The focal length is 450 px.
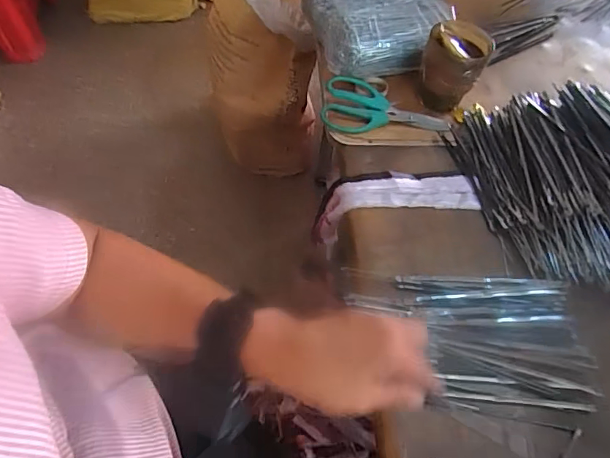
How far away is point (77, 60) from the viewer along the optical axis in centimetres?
165.8

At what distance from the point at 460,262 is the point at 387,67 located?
323mm

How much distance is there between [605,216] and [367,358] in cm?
35.7

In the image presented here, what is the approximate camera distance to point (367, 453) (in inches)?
33.08

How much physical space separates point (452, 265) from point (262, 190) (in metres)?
0.896

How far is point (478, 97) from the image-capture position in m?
0.702

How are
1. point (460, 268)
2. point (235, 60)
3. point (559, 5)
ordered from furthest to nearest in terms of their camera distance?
point (235, 60) → point (559, 5) → point (460, 268)

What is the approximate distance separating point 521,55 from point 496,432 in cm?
62.8

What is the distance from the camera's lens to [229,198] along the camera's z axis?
4.413 ft

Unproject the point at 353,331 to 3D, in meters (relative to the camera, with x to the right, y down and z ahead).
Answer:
(0.035, 0.072, 0.328)

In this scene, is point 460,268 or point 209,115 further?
point 209,115

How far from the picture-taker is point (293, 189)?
1344mm

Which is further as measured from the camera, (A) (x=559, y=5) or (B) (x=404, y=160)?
(A) (x=559, y=5)

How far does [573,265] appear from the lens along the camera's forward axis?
0.506m

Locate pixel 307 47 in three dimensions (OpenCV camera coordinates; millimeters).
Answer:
(7, -421, 1004)

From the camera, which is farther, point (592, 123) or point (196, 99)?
point (196, 99)

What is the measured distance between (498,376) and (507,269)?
0.406ft

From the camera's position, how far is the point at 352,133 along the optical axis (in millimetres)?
636

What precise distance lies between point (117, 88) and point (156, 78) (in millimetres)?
142

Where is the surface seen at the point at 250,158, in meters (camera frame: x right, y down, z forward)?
(-0.164, -0.217, 1.341)

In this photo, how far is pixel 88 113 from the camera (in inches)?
59.29

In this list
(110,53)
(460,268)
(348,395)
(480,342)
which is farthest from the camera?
(110,53)

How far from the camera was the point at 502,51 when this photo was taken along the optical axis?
2.499 feet
